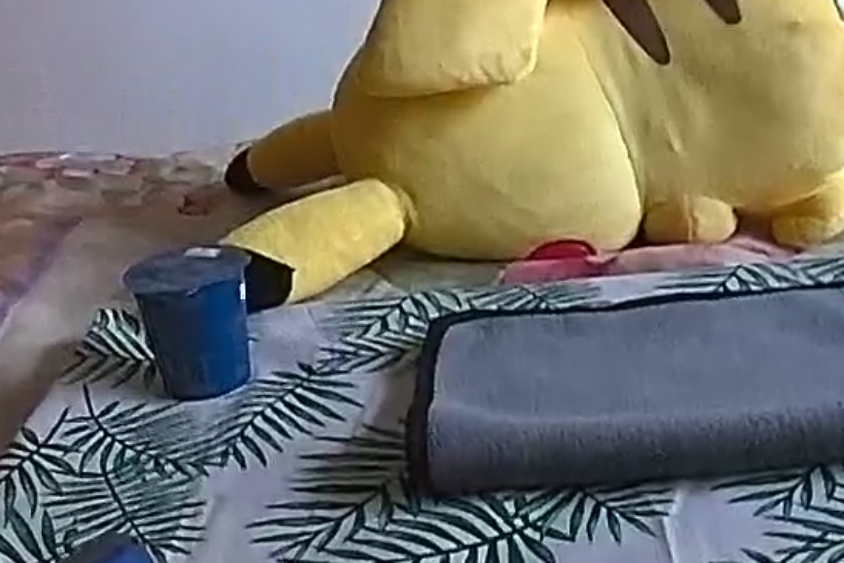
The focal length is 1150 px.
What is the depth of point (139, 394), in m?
0.56
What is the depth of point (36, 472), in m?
0.48
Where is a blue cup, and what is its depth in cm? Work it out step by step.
Pixel: (185, 292)
Edges: (185, 249), (189, 399)
Size in pixels = sqrt((189 - 185)^2 + (399 - 249)^2) = 150 px
Real size ≈ 7.4 cm
Distance from the camera = focal length * real size / size in pixels = 1150 * 7.4 / 150 = 56.7 cm
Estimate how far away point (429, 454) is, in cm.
44.6
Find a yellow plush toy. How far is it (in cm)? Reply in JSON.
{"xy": [528, 91], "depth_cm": 70.9}
